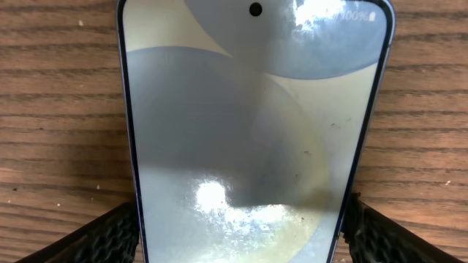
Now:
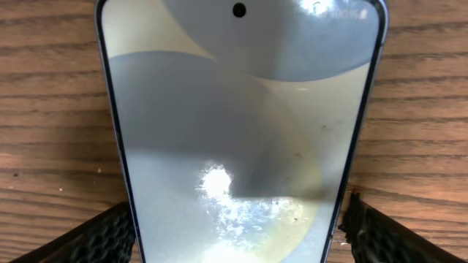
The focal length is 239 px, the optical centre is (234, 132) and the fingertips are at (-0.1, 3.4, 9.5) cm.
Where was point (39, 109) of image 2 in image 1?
[45, 127]
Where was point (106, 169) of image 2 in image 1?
[105, 186]
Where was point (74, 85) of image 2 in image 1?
[80, 106]
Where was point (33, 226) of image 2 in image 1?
[27, 240]
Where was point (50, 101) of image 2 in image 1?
[56, 121]
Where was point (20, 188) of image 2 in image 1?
[18, 203]
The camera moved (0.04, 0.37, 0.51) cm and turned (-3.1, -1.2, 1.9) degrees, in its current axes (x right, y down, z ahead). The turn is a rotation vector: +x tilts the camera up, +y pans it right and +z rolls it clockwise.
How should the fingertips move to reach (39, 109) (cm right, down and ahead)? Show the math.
Same point in image 1: (45, 127)
Lens distortion: small
Without the rotation = (45, 127) rotated by (3.1, 1.2, -1.9) degrees = (52, 120)
Disparity in x = 52 - 39 = 13 px
Pixels from centre = 52 - 234 = -182 px
Depth = (focal length × move right - pixels from centre × move ahead) / disparity = (239 × 0.04 - (-182) × 0.51) / 13 = (9.56 - (-92.82)) / 13 = 102.38 / 13 = 7.9 cm
Right of the camera = (x - centre x) × depth / focal length = (39 - 234) × 7.9 / 239 = -6.4 cm
Down from the camera = (y - centre y) × depth / focal length = (109 - 132) × 7.9 / 239 = -0.8 cm
From the fingertips = (right, down, depth) - fingertips = (-6.4, -0.8, 7.9) - (-0.1, 3.4, 9.5) = (-6.3, -4.2, -1.6) cm
Between the fingers? no
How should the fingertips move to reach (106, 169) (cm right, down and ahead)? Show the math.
Same point in image 1: (105, 186)
Lens distortion: small
Without the rotation = (105, 186) rotated by (3.1, 1.2, -1.9) degrees = (114, 176)
Disparity in x = 114 - 106 = 8 px, too small to triangulate
Depth ≈ 8.9 cm
Right of the camera = (x - centre x) × depth / focal length = (106 - 234) × 8.9 / 239 = -4.8 cm
Down from the camera = (y - centre y) × depth / focal length = (169 - 132) × 8.9 / 239 = 1.4 cm
From the fingertips = (right, down, depth) - fingertips = (-4.8, 1.4, 8.9) - (-0.1, 3.4, 9.5) = (-4.7, -2.0, -0.6) cm
Between the fingers? no
